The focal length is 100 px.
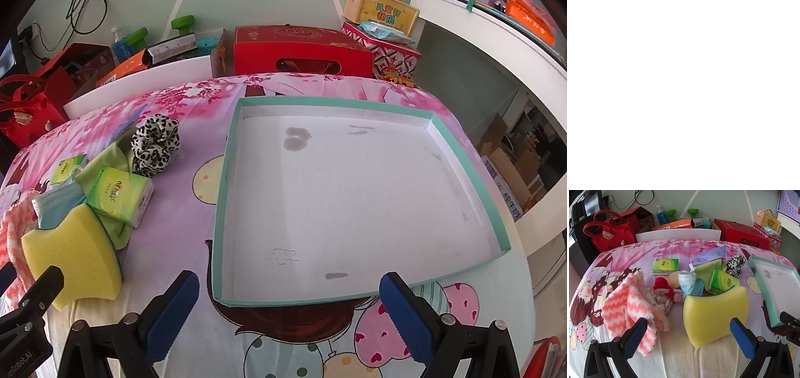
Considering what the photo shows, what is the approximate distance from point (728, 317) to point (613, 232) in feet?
1.822

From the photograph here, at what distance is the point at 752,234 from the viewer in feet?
1.308

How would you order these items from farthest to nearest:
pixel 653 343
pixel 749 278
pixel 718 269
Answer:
pixel 749 278, pixel 718 269, pixel 653 343

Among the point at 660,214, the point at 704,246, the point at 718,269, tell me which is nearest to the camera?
the point at 718,269

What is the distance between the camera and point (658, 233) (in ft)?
1.298

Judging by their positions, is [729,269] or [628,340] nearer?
[628,340]

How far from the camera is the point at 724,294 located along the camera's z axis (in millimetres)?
124

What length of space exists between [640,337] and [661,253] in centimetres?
27.2

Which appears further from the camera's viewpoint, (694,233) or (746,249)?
(694,233)

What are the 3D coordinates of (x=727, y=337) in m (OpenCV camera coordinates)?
(0.072, 0.089, 0.136)

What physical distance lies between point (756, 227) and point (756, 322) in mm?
748

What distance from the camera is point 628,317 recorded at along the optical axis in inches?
4.88

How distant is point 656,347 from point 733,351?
12.8cm

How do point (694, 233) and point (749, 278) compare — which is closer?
point (749, 278)

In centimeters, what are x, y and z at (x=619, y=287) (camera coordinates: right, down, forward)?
(-9.9, 0.4, 12.5)

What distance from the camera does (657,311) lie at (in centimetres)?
12.0

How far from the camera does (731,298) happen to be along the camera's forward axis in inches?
4.49

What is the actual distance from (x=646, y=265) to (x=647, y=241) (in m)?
0.189

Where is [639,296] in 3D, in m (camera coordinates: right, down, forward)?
(-0.061, 0.016, 0.120)

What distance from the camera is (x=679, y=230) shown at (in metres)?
0.385

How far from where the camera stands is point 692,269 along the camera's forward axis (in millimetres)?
181

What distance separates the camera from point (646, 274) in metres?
0.241

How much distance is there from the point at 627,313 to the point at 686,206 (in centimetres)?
71.1
